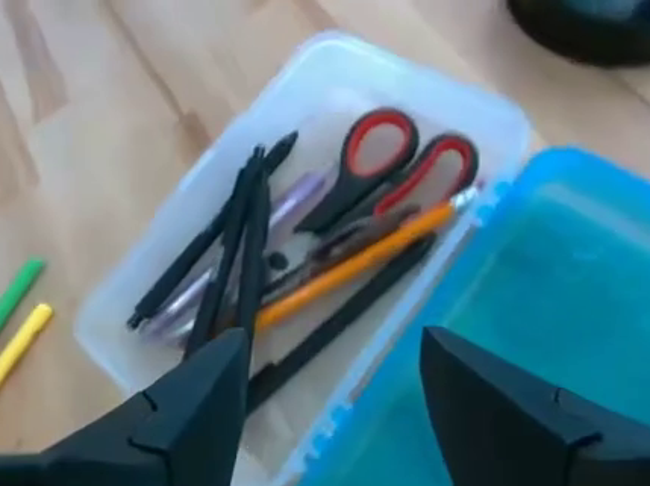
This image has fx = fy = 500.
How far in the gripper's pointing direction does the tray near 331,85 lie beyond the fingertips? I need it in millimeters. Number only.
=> 210
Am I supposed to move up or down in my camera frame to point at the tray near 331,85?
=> up
